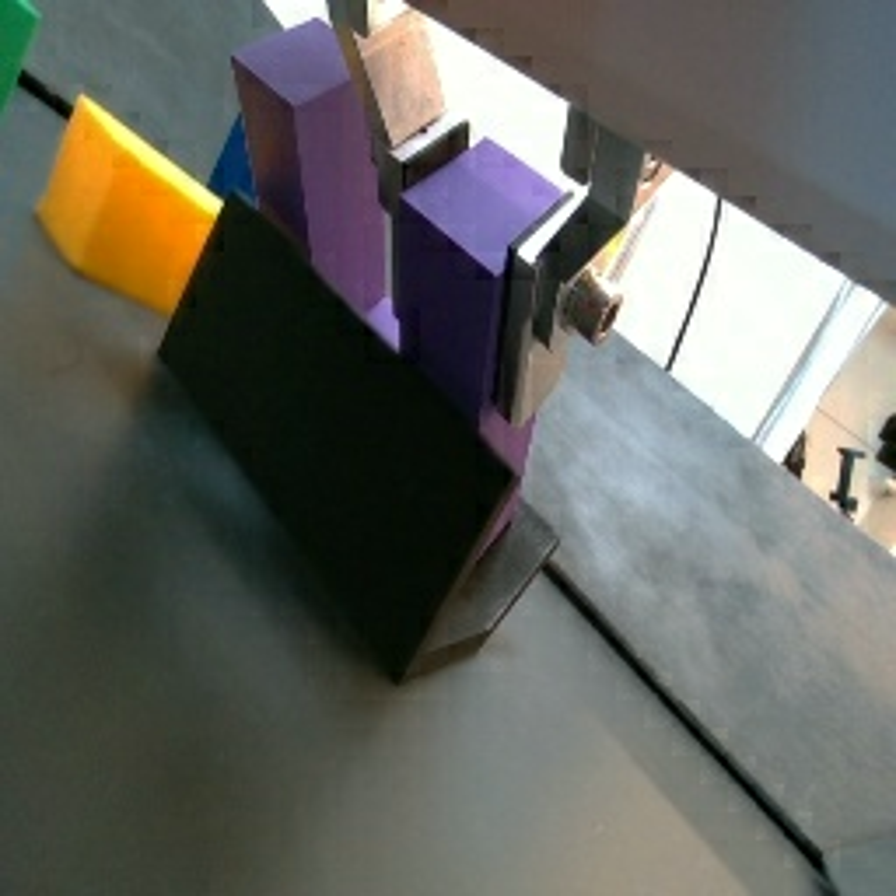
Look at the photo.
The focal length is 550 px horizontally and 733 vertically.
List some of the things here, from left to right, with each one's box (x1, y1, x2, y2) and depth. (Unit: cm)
1. yellow block: [38, 94, 220, 315]; 18.4 cm
2. black block holder: [161, 196, 556, 682]; 14.2 cm
3. blue block: [206, 116, 256, 203]; 40.1 cm

